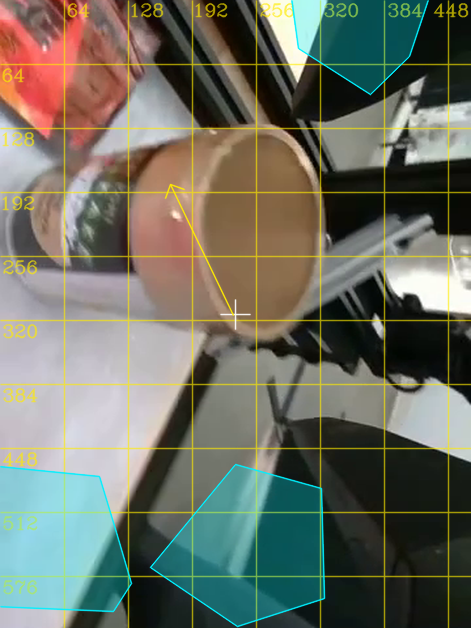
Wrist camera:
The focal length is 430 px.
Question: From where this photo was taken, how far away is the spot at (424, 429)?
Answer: roughly 2.061 metres

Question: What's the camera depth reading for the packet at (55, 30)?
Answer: roughly 0.171 metres

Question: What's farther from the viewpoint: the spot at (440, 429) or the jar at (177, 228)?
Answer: the spot at (440, 429)

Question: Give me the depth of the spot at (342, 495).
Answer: roughly 0.076 metres

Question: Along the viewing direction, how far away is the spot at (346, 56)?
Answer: roughly 0.082 metres

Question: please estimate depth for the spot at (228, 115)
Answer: roughly 0.239 metres

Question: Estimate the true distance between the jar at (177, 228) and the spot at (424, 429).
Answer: roughly 2.241 metres

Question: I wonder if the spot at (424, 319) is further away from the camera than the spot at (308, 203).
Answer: yep

